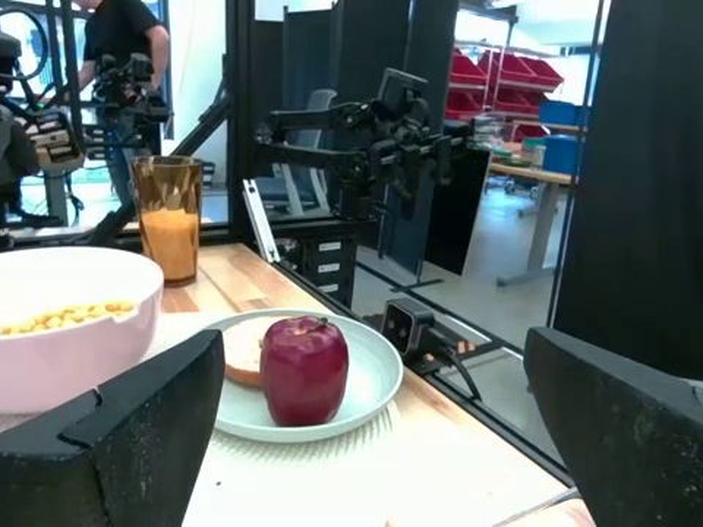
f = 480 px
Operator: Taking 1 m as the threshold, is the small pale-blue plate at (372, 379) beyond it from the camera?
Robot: no
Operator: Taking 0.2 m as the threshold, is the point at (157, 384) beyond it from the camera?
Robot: no
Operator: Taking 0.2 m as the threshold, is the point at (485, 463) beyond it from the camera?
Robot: yes
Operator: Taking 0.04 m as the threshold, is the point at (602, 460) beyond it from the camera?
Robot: yes
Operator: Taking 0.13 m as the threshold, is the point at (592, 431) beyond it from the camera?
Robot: no
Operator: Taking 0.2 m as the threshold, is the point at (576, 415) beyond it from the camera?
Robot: no
